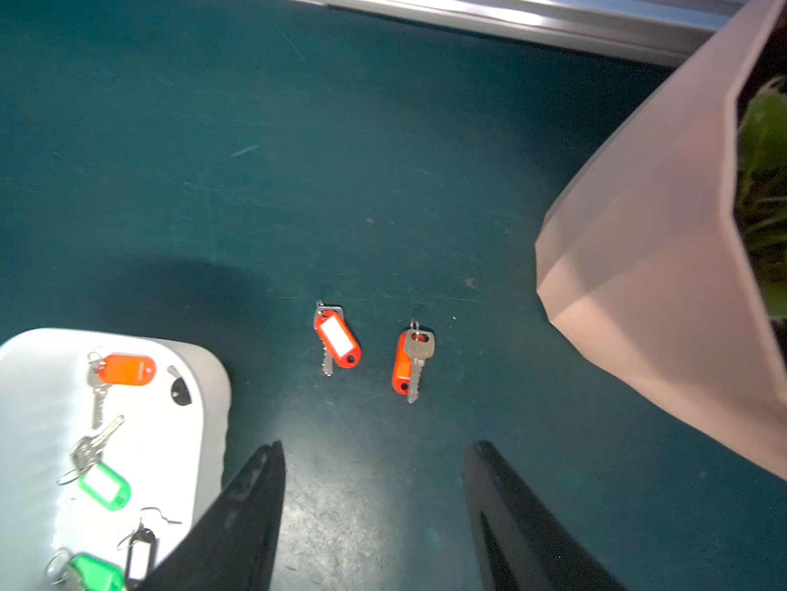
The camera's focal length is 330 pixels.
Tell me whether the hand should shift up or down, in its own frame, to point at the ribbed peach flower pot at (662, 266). Up.
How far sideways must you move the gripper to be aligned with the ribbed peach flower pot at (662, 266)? Right by 0.104 metres.
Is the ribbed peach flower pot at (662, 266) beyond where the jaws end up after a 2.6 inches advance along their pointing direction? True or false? False.
